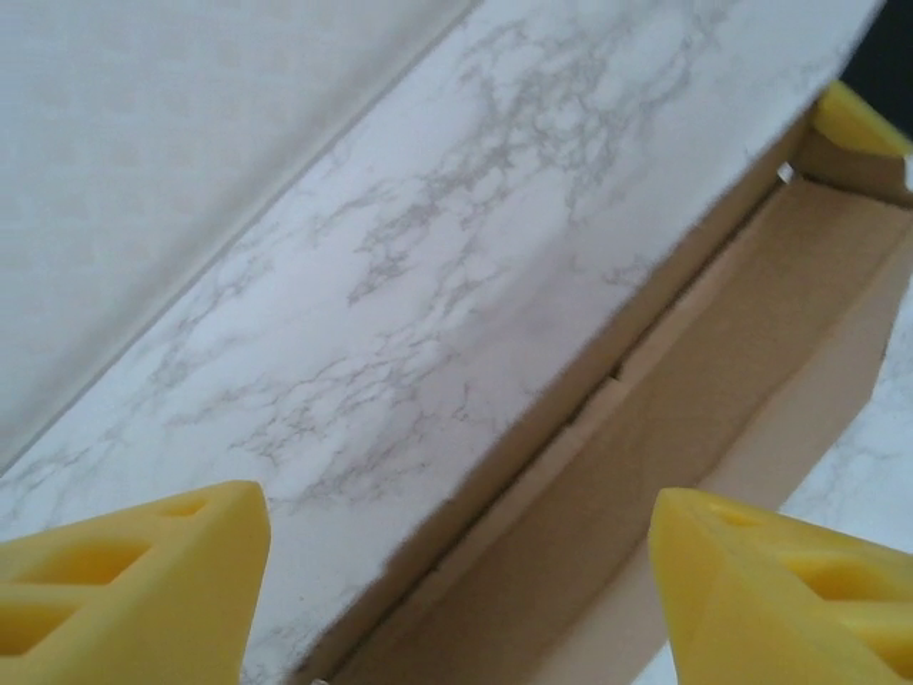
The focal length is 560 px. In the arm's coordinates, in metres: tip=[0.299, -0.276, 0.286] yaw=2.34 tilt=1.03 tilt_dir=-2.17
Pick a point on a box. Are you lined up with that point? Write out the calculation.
Box: pixel (743, 356)
Spot straight below the gripper: (609, 598)
Gap right in the image ≈ 0.068 m
Gap up in the image ≈ 0.070 m
Image right, in the arm's axes = (cos(yaw), sin(yaw)) = (cos(2.34), sin(2.34)) = (-0.696, 0.718)
Image up, in the arm's axes = (-sin(yaw), cos(yaw)) = (-0.718, -0.696)
Move = gap right × image right + gap up × image up = 0.068 × (-0.696, 0.718) + 0.070 × (-0.718, -0.696) = (-0.098, 0.000) m
Target = tip + move = (0.299, -0.276) + (-0.098, 0.000) = (0.201, -0.276) m
Distance to move = √((-0.098)² + 0.000²) = 0.098 m
Lined up (within 0.02 m)? 0.098 ≥ 0.02, so no
